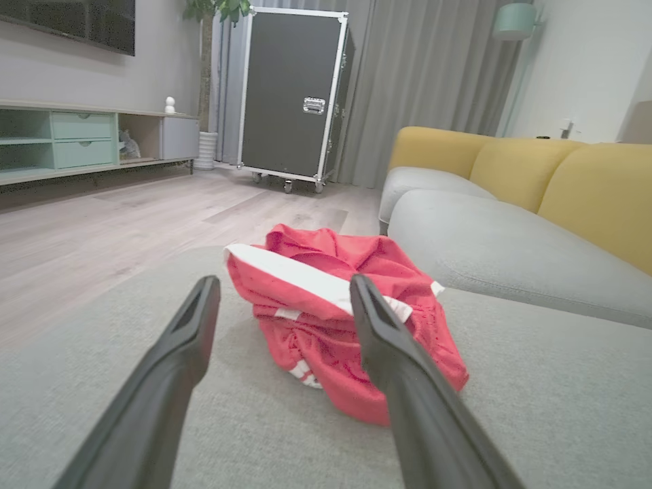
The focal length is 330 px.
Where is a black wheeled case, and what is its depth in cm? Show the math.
Location: (293, 96)
Opposite edges: (241, 96), (337, 104)
Size in pixels = sqrt((337 - 241)^2 + (104 - 96)^2) = 96 px
Actual size ≈ 74.3 cm
Distance from the camera = focal length * actual size / size in pixels = 330 * 74.3 / 96 = 255.4 cm
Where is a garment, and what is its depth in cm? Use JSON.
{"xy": [323, 306], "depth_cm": 23.1}
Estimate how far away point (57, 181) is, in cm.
214.3
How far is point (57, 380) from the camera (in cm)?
24.2
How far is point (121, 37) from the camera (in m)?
2.19
